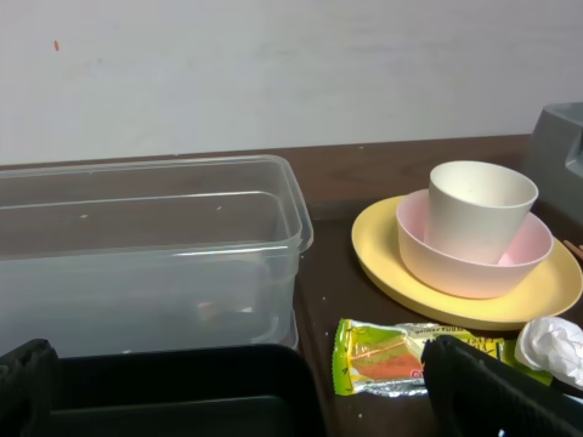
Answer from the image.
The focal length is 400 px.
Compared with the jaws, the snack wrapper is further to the right in the image.
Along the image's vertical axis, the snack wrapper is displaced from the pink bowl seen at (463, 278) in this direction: down.
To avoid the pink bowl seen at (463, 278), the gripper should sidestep left.
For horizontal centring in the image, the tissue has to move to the left.
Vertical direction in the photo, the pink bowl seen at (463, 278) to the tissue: down.
